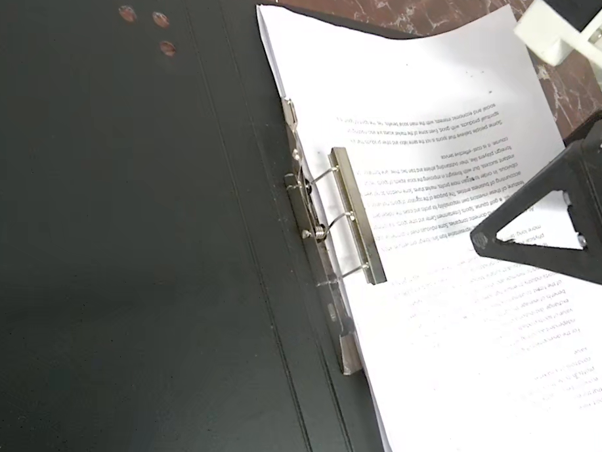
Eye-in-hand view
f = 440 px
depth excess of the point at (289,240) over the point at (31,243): 0.057 meters.
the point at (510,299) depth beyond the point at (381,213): 0.044 meters.
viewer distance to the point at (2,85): 0.175 meters.
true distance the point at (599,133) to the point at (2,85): 0.253 meters.
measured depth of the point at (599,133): 0.200 meters.
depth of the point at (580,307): 0.347 meters.
